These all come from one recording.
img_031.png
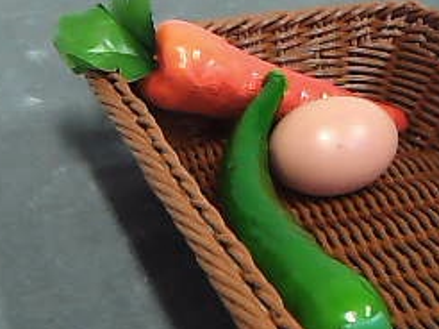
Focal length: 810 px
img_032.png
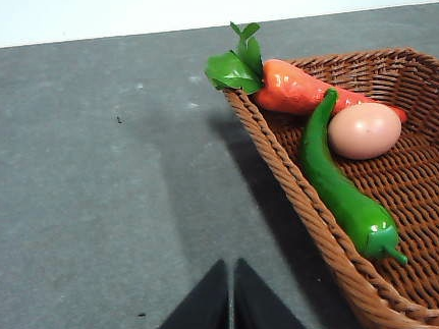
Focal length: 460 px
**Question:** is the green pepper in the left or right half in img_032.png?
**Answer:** right

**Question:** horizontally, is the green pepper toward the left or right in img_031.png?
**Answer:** right

